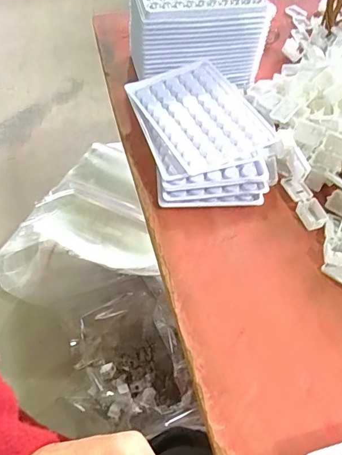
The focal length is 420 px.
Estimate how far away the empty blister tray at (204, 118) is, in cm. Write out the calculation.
Edge pixels: (171, 70), (238, 162)
Physical size ≈ 10.8 cm
Size in the image = √((238 - 171)² + (162 - 70)²) = 114 px
Distance = focal length · physical size / size in the image = 420 · 10.8 / 114 = 39.8 cm
